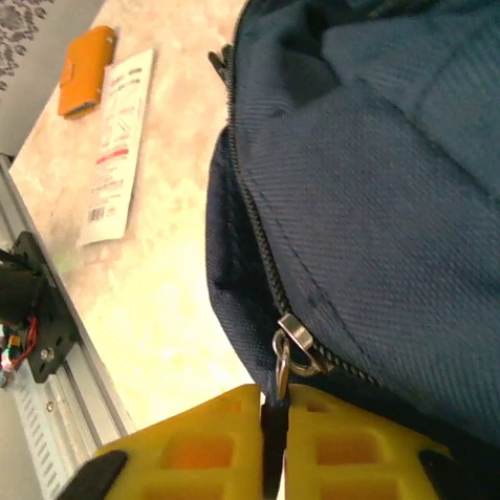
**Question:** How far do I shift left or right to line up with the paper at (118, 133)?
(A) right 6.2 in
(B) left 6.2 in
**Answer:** B

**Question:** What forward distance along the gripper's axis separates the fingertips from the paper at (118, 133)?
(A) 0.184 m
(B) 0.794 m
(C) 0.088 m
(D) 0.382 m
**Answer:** D

